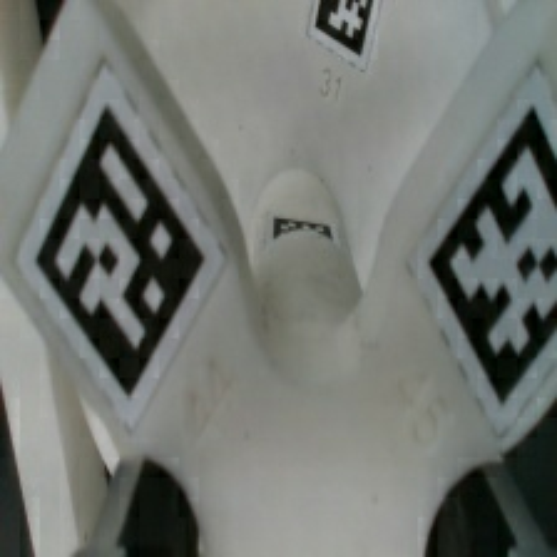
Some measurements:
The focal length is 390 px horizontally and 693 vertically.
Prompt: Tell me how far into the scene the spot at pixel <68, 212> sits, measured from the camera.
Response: 63 millimetres

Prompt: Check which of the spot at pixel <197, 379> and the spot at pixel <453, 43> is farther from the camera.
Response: the spot at pixel <453, 43>

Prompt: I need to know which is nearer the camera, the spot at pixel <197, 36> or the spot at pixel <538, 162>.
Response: the spot at pixel <538, 162>

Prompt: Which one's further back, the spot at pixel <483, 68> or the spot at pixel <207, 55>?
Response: the spot at pixel <207, 55>

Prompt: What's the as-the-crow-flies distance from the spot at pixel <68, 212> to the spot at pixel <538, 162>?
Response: 75 millimetres

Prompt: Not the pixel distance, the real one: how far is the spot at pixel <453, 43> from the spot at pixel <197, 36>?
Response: 105 millimetres

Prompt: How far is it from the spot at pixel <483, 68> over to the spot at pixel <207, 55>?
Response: 124 millimetres

